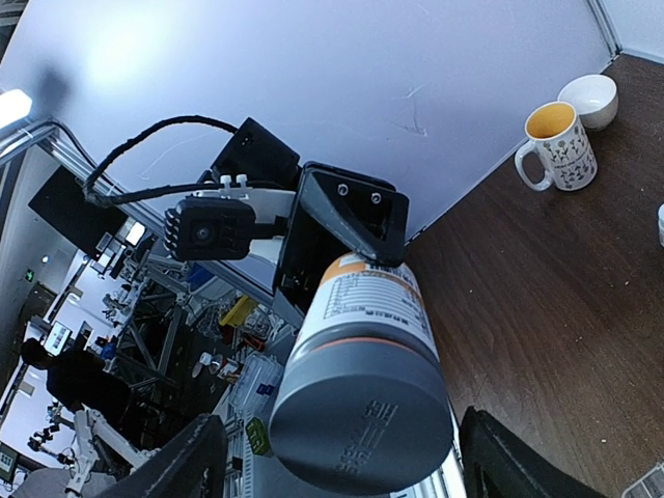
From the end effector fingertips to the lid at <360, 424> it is 1.5 centimeters.
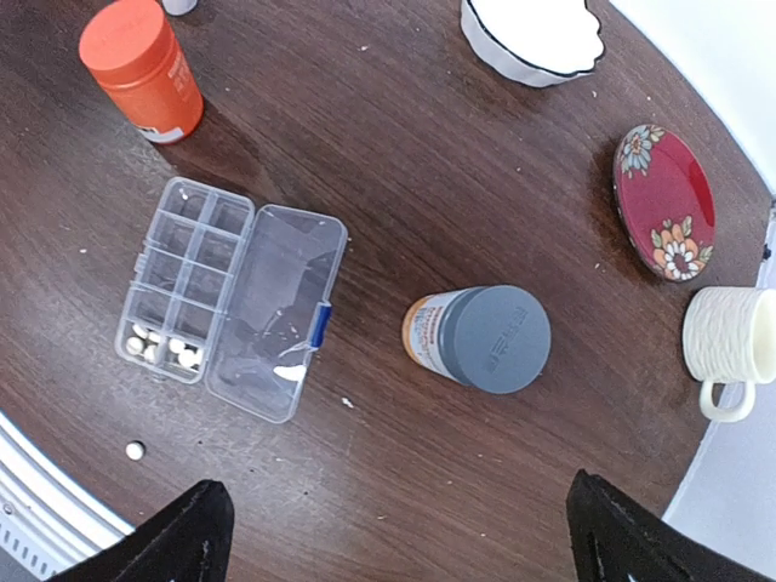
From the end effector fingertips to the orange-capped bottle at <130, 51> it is 23.2 centimeters.
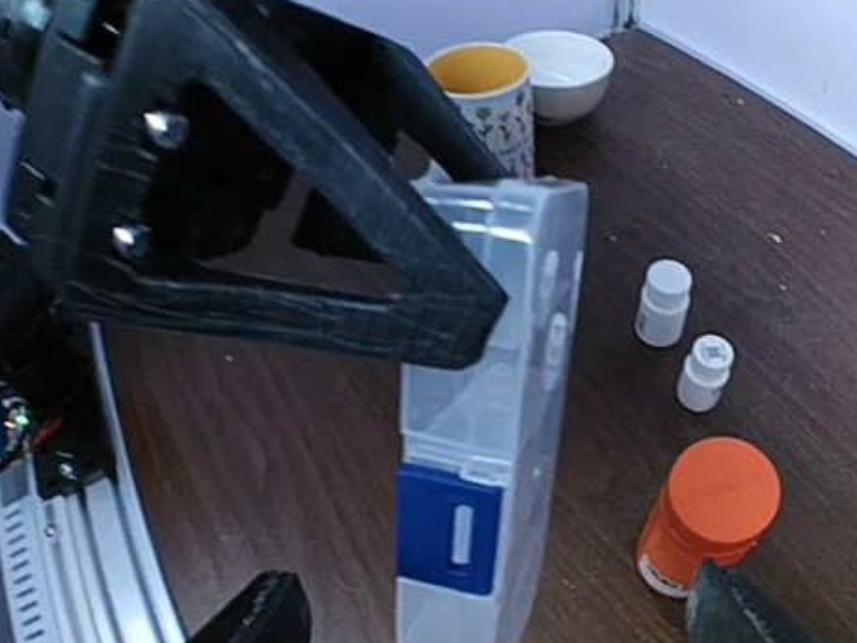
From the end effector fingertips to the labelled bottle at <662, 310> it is 33.4 centimeters.
